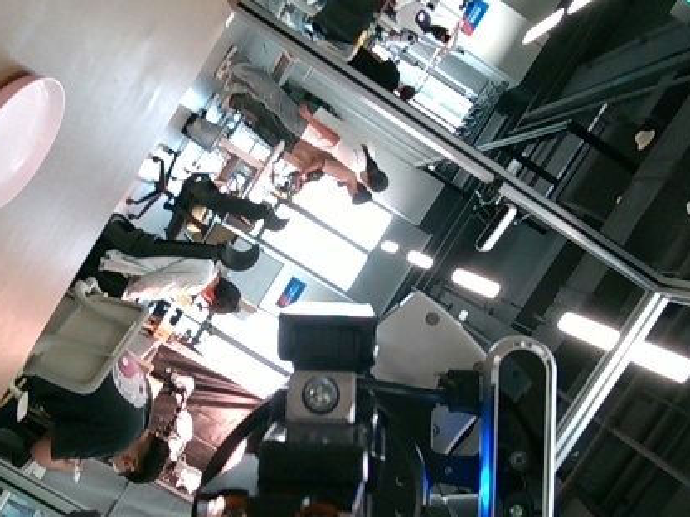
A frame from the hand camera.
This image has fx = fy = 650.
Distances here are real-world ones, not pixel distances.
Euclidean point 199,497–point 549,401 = 0.177 m
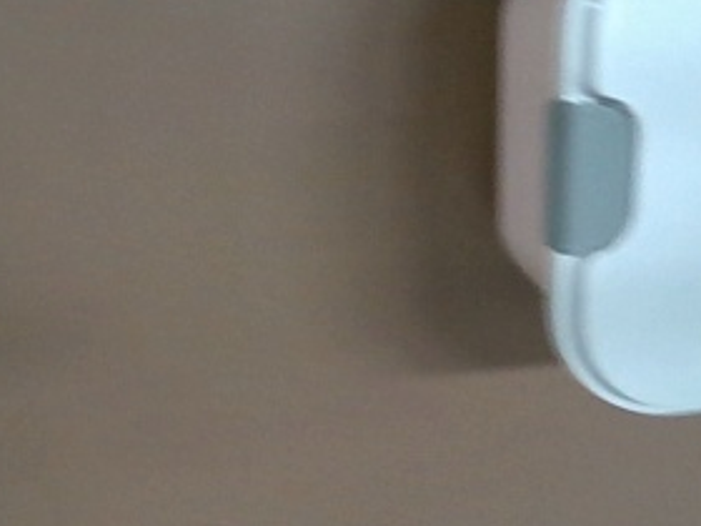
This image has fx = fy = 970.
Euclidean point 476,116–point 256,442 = 0.231 m
